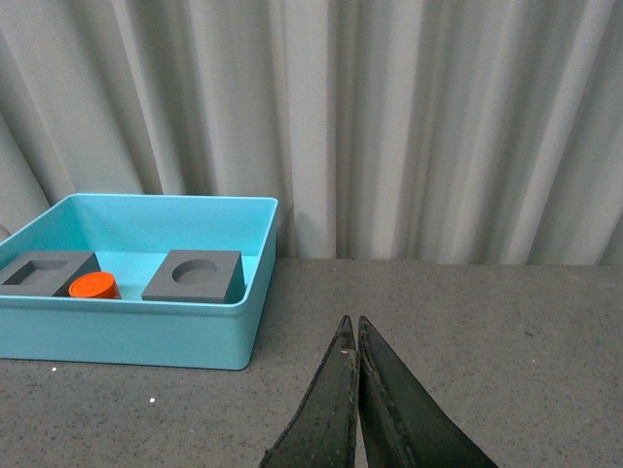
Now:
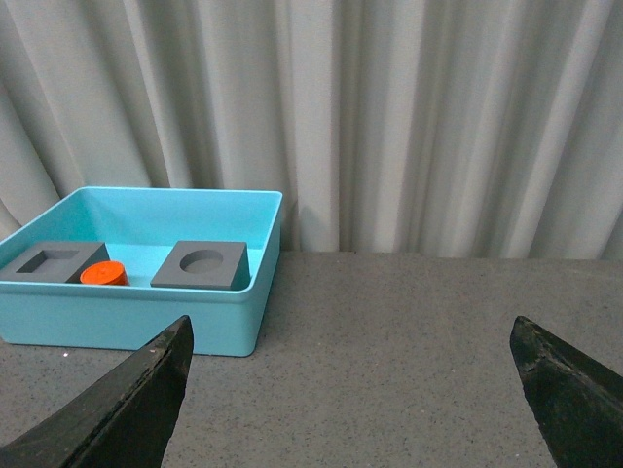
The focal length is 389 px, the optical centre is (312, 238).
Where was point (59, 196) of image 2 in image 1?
[49, 203]
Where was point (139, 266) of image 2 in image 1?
[131, 276]
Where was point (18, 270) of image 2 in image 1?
[5, 282]
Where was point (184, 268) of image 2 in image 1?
[176, 279]
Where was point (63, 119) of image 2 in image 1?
[52, 125]
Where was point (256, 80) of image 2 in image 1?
[250, 84]
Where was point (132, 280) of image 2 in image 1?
[123, 291]
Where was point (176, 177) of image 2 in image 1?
[169, 183]
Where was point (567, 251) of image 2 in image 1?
[566, 256]
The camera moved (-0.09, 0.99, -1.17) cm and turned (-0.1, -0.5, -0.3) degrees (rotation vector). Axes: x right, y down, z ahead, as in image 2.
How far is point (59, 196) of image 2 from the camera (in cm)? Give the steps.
In image 1: (49, 203)
Lens distortion: small
With the camera's turn undone = (49, 203) rotated by (0.1, 0.5, 0.3) degrees = (54, 201)
Parallax in x = 54 - 59 = -5 px, too small to triangulate
Depth ≈ 62.2 cm
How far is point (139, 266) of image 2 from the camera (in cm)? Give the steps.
In image 1: (131, 276)
Lens distortion: small
With the camera's turn undone = (131, 276) rotated by (0.1, 0.5, 0.3) degrees = (135, 274)
Parallax in y = 274 - 266 = 8 px, too small to triangulate
Depth ≈ 58.1 cm
